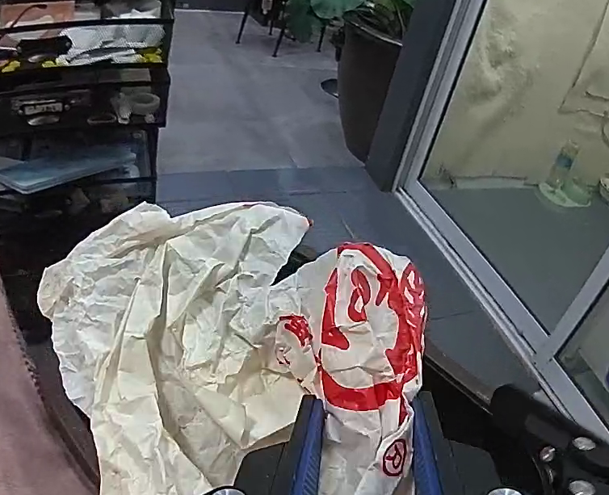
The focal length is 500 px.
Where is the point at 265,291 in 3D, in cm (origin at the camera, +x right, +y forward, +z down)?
(-1.4, 17.6, 1.6)

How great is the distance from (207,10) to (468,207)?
10.662 feet

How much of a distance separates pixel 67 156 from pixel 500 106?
1414 millimetres

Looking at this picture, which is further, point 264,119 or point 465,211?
point 264,119

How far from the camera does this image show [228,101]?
95.57 inches

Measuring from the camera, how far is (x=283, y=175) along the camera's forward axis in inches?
67.25

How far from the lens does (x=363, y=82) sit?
195.2 cm

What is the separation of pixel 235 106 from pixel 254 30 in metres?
1.53

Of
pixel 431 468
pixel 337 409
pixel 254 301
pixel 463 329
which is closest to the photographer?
pixel 431 468

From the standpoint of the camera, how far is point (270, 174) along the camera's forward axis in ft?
5.62

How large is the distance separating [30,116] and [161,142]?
149.2cm

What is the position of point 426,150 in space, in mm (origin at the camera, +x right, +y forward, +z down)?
(397, 1593, -326)

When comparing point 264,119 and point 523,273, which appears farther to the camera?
point 264,119

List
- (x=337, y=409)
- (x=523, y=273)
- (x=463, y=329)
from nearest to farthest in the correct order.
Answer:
(x=337, y=409)
(x=463, y=329)
(x=523, y=273)

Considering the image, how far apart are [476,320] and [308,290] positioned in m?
1.26

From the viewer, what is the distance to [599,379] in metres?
1.06

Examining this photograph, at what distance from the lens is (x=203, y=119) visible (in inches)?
87.33

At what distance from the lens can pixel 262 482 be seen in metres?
0.09

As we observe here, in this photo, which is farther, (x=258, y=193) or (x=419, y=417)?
(x=258, y=193)

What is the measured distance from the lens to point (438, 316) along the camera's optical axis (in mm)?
1289

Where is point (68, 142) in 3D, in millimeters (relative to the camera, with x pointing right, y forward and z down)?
(-378, 714, -169)

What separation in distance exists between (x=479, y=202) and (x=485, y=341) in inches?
24.35

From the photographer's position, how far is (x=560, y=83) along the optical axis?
5.286ft
